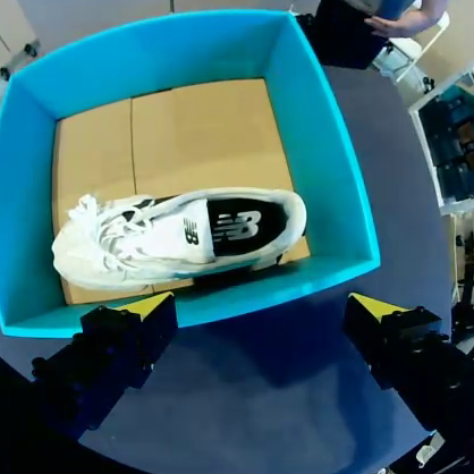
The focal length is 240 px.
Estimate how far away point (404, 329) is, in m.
0.062
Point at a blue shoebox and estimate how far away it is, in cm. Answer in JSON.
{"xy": [153, 56], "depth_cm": 23.1}
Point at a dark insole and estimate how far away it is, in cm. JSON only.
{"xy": [244, 223], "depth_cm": 21.6}
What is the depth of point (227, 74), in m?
0.315
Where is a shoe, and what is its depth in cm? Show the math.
Position in the image: (136, 243)
Opposite edges: (177, 196), (181, 278)
Size in pixels = sqrt((181 - 177)**2 + (278 - 196)**2) = 82 px
Physical size ~ 6.9 cm
Distance from the camera = focal length * physical size / size in pixels = 240 * 6.9 / 82 = 20.2 cm
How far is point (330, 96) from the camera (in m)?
0.202
